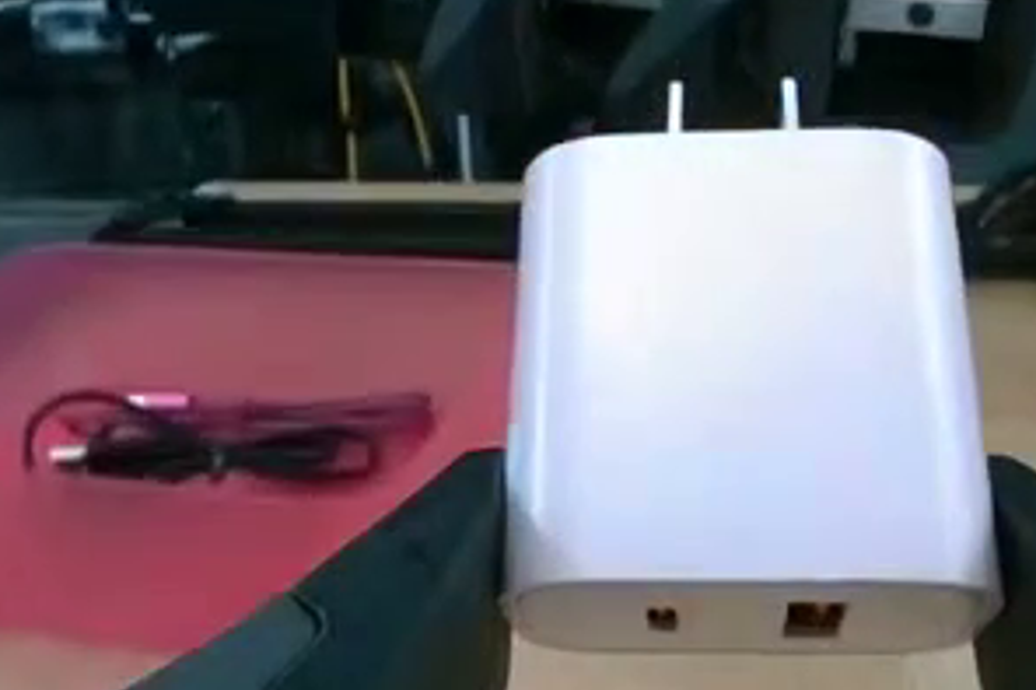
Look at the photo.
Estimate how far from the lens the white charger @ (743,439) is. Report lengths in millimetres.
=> 92
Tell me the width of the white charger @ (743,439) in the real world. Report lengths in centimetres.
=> 3.8
